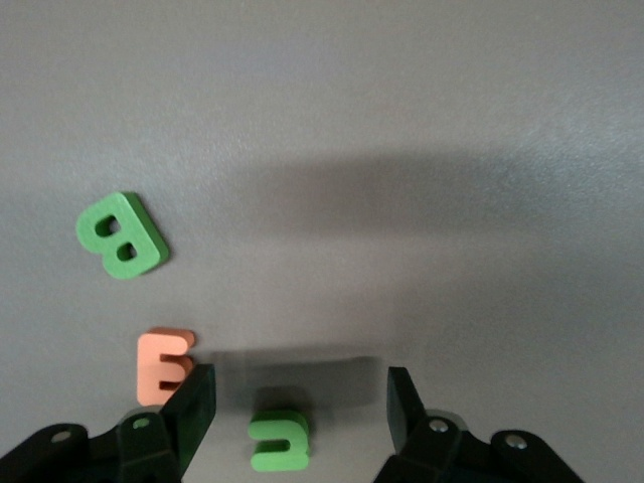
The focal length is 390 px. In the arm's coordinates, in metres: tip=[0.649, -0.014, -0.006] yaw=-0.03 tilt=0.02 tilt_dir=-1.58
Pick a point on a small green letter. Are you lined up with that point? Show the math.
Small green letter: at (279, 441)
Going straight down, the gripper lands at: (300, 393)
Error right in the image ≈ -0.010 m
Error up in the image ≈ -0.021 m
Image right, in the arm's axes = (cos(yaw), sin(yaw)) = (cos(-0.03), sin(-0.03)) = (1.000, -0.030)
Image up, in the arm's axes = (-sin(yaw), cos(yaw)) = (0.030, 1.000)
Move = error right × image right + error up × image up = -0.010 × (1.000, -0.030) + (-0.021) × (0.030, 1.000) = (-0.011, -0.021) m
Goal = tip + move = (0.649, -0.014) + (-0.011, -0.021) = (0.638, -0.035) m
Distance to move = √((-0.011)² + (-0.021)²) = 0.024 m
Lined up (within 0.02 m)? 0.024 ≥ 0.02, so no
